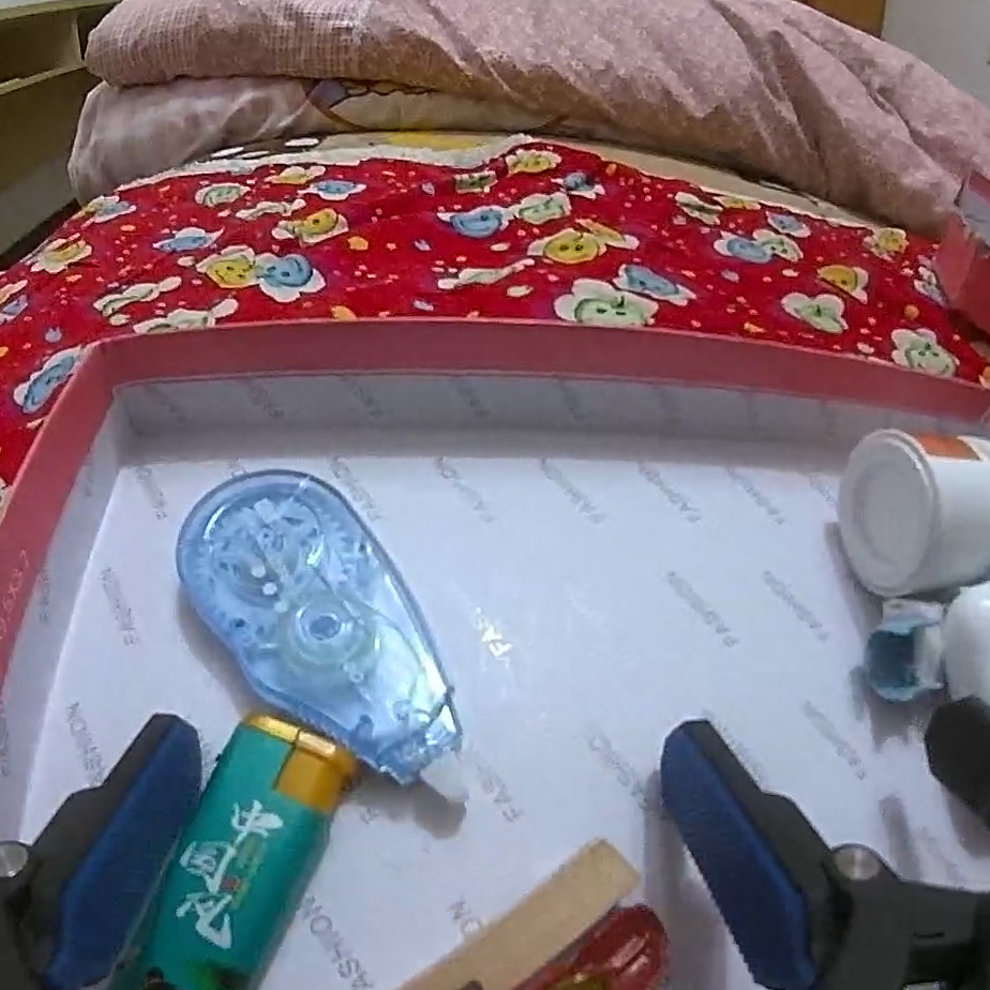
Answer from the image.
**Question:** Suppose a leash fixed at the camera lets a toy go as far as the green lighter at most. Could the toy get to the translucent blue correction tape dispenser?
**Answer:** no

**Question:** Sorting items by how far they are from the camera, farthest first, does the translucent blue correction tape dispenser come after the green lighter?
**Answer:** no

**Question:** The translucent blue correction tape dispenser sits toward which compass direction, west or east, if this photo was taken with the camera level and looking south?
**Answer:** east

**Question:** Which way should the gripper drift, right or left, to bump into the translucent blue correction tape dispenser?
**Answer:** left

